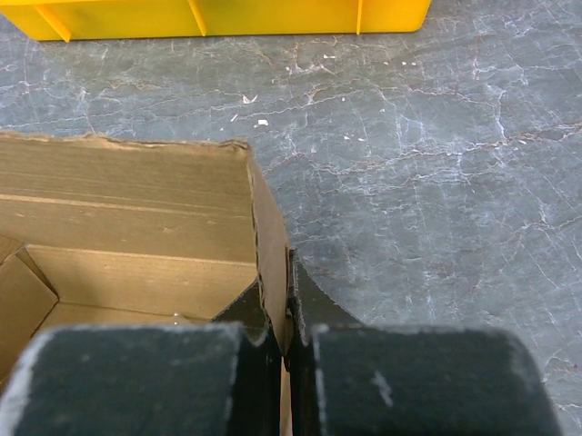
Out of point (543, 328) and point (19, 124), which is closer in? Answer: Point (543, 328).
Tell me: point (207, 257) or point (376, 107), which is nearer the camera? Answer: Point (207, 257).
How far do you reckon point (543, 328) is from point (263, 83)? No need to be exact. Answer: Approximately 25 centimeters.
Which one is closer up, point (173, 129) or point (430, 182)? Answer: Point (430, 182).
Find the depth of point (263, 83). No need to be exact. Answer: Approximately 28 centimeters.
